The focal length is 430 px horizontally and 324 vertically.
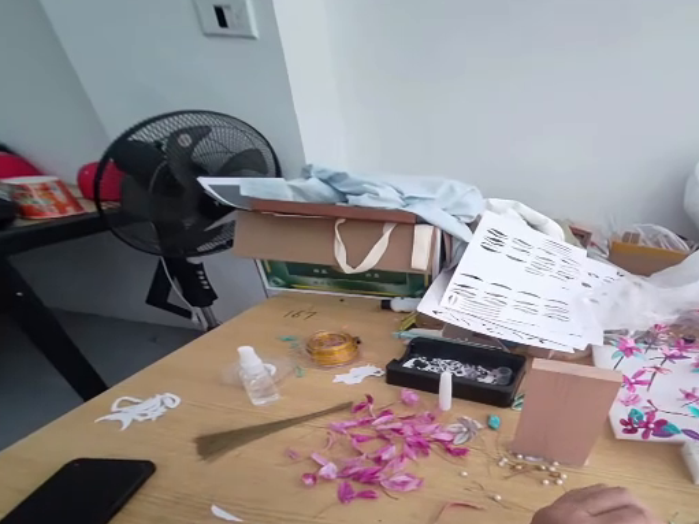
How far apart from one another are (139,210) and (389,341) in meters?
0.76

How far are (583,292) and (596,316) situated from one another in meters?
0.08

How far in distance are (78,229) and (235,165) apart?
0.40m

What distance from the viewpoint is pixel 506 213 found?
0.76 metres

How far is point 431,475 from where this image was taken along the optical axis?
1.169ft

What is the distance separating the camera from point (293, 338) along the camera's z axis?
662mm

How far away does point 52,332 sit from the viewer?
1.34 m

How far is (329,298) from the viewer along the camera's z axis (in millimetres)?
812

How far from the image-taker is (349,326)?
2.262 feet

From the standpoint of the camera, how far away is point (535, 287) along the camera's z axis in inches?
24.96

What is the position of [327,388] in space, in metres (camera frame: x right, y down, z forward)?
(-0.029, 0.201, 0.521)

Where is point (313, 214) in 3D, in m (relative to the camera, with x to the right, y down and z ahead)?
(-0.041, -0.084, 0.682)

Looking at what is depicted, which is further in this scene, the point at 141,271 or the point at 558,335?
the point at 141,271

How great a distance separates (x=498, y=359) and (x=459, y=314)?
0.10 meters

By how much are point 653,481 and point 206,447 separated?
455mm

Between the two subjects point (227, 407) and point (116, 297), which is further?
point (116, 297)

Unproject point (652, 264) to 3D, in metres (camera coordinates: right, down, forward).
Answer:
(0.527, -0.011, 0.669)

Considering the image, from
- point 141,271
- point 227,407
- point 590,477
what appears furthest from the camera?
point 141,271

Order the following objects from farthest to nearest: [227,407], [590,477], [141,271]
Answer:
1. [141,271]
2. [227,407]
3. [590,477]

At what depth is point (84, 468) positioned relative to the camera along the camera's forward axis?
17.18 inches

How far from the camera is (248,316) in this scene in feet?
2.47

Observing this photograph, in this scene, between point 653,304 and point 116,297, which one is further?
point 116,297

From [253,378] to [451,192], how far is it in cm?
44.9
